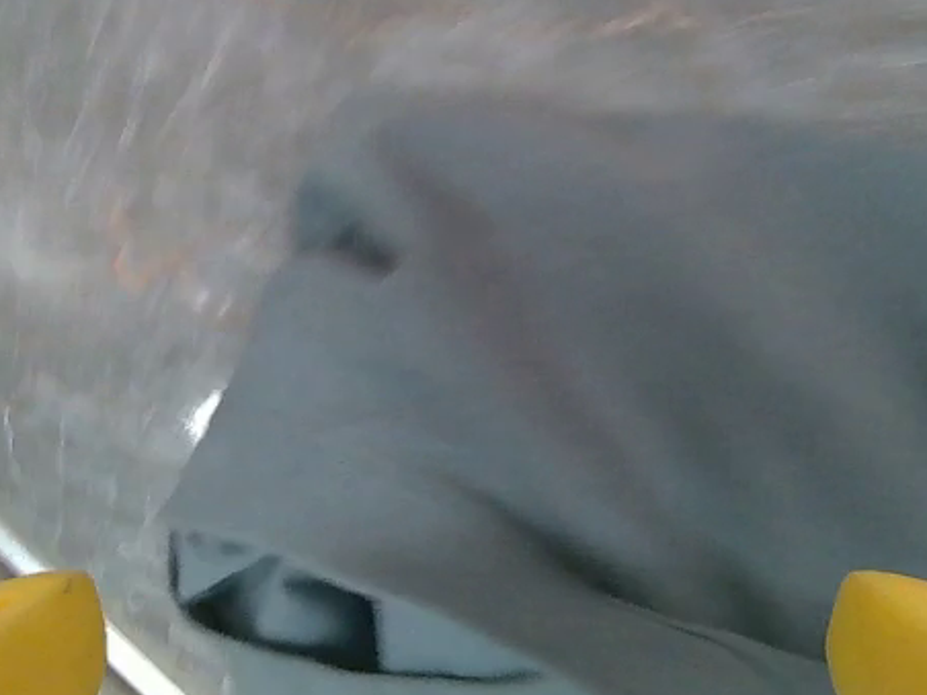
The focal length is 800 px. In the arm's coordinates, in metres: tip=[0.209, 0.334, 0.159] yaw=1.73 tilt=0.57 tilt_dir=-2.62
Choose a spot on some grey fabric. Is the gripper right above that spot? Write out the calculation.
Grey fabric: at (661, 400)
Going straight down, the gripper lands at: (554, 496)
Gap right in the image ≈ 0.024 m
Gap up in the image ≈ 0.022 m
Image right, in the arm's axes = (cos(yaw), sin(yaw)) = (cos(1.73), sin(1.73)) = (-0.159, 0.987)
Image up, in the arm's axes = (-sin(yaw), cos(yaw)) = (-0.987, -0.159)
Move = gap right · image right + gap up · image up = 0.024 · (-0.159, 0.987) + 0.022 · (-0.987, -0.159) = (-0.026, 0.020) m
Goal = tip + move = (0.209, 0.334) + (-0.026, 0.020) = (0.183, 0.354) m
Distance to move = √((-0.026)² + 0.020²) = 0.033 m
Lined up (within 0.02 m)? 0.033 ≥ 0.02, so no
